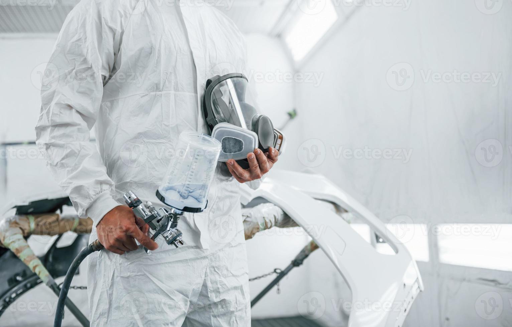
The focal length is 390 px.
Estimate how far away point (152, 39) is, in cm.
86.7
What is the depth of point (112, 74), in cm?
88.0
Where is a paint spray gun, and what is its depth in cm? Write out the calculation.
Pixel: (180, 186)
Edges: (144, 250), (209, 136)
Apparent span = sqrt((209 - 144)^2 + (250 - 136)^2) = 131 px
Actual span ≈ 25.0 cm
Depth = focal length * actual span / apparent span = 390 * 25.0 / 131 = 74.4 cm
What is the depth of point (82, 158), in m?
0.79
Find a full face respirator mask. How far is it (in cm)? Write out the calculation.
Pixel: (237, 120)
Edges: (213, 77), (263, 151)
Apparent span = sqrt((263 - 213)^2 + (151 - 77)^2) = 89 px
Actual span ≈ 20.5 cm
Depth = focal length * actual span / apparent span = 390 * 20.5 / 89 = 89.8 cm
